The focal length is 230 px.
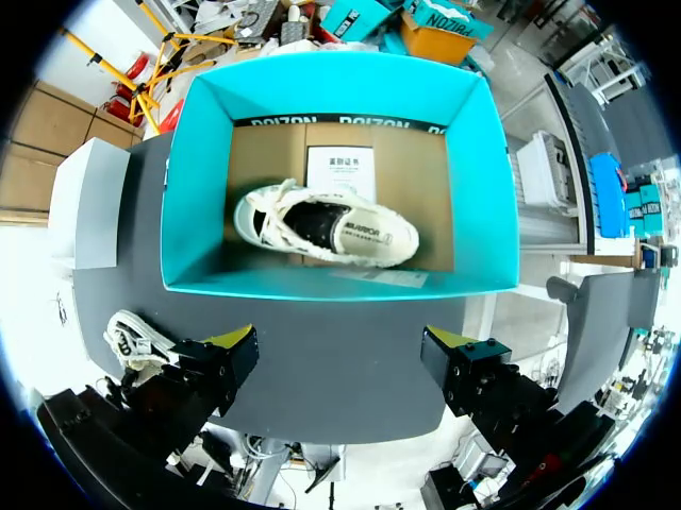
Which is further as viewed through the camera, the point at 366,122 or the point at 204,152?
the point at 366,122

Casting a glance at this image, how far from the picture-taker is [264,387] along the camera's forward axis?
351 mm

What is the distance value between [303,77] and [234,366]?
1.061 ft

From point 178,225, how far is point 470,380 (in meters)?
0.299

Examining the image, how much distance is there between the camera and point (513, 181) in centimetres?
19.3

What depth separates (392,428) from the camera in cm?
35.4

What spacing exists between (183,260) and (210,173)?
0.458 feet

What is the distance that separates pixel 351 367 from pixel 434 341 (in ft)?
0.980

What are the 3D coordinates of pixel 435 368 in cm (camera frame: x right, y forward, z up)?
(4.8, 9.4, -5.8)

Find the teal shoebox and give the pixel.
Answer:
(190,191)

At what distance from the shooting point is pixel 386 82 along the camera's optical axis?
9.40 inches

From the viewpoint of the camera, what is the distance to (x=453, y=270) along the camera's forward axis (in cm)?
34.1

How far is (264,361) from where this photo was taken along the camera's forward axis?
350mm

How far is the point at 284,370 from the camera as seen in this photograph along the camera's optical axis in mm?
351

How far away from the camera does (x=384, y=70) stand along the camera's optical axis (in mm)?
217

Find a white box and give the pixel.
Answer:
(89, 202)

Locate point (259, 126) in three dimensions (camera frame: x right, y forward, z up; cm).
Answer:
(-14.5, 33.7, 22.2)

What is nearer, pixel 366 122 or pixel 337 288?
pixel 337 288
